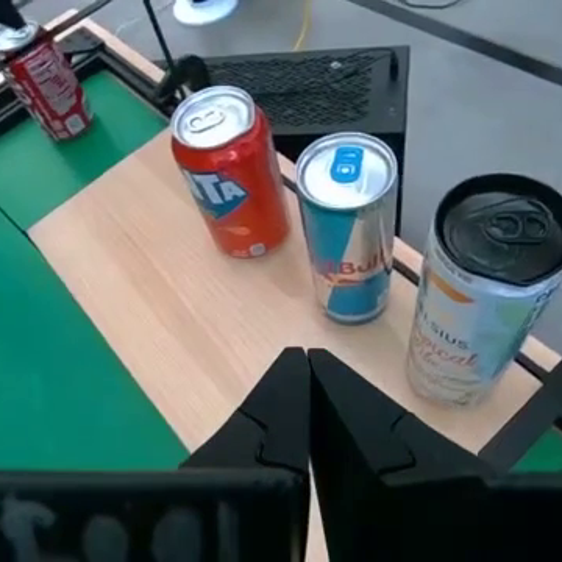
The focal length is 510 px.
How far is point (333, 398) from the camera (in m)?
0.079
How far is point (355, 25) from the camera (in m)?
1.987
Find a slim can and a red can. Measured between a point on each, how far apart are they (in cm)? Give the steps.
Slim can: pixel (505, 239), depth ≈ 19.9 cm
Red can: pixel (224, 142), depth ≈ 30.9 cm
Offset across the image ≈ 13.7 cm
Depth offset = 30.9 − 19.9 = 11.0 cm
Total distance = √(offset across the image² + depth offset²) = √(13.7² + 11.0²) = 17.6 cm
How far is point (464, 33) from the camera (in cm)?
182.7
